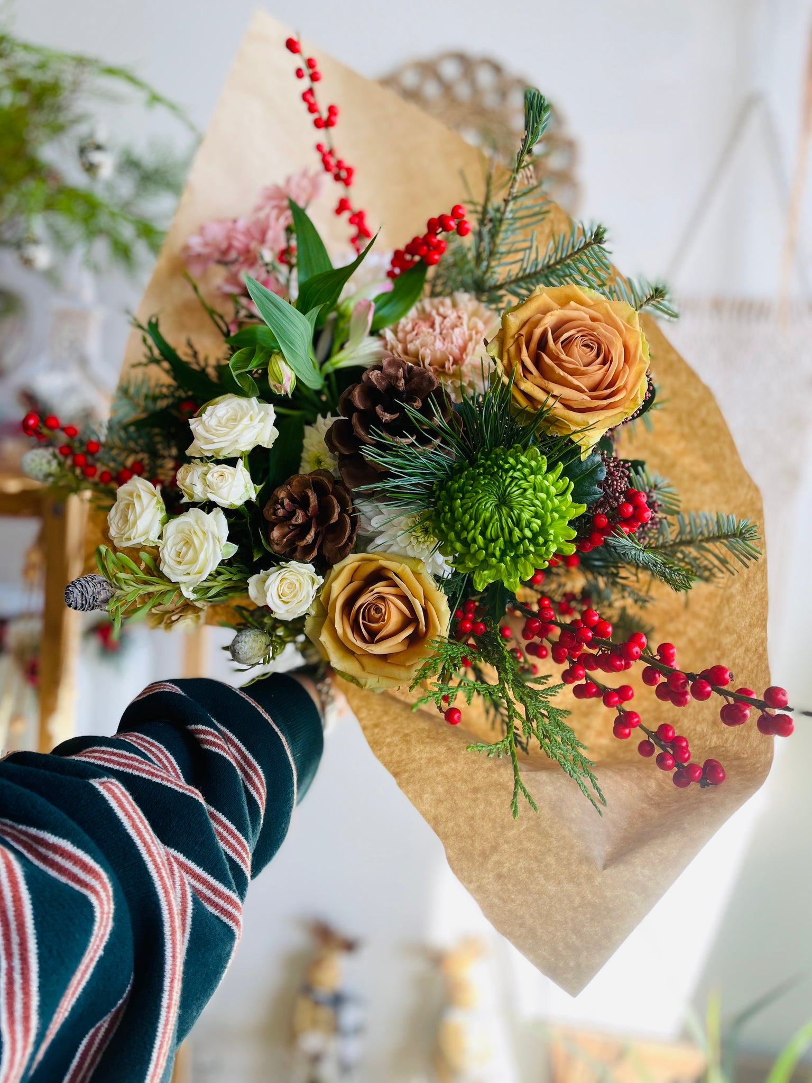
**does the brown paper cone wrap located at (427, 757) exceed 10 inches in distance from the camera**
yes

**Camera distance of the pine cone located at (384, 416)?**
roughly 17.2 inches

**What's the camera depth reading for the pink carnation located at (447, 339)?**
roughly 18.7 inches

